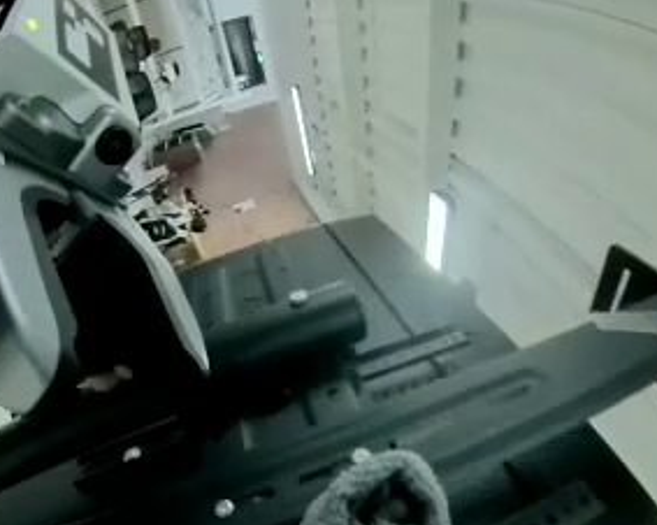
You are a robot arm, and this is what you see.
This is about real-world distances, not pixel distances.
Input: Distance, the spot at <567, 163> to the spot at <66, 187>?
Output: 1.952 m
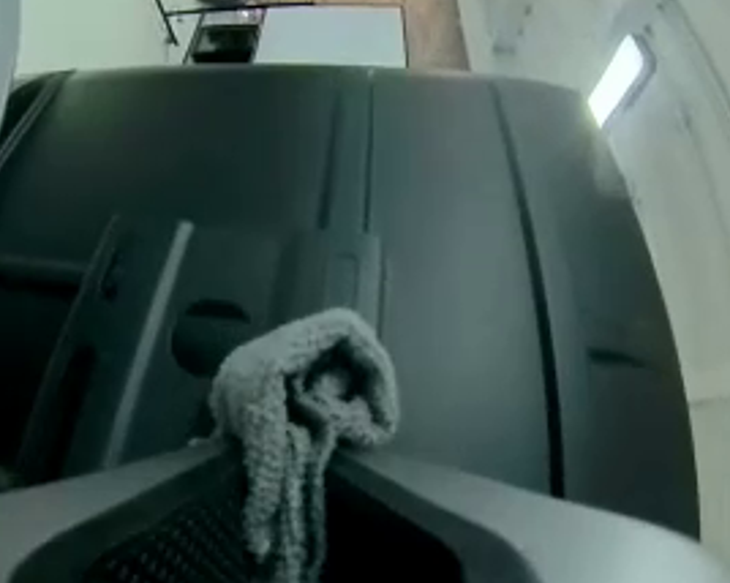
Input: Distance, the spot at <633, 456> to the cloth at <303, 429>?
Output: 0.227 m
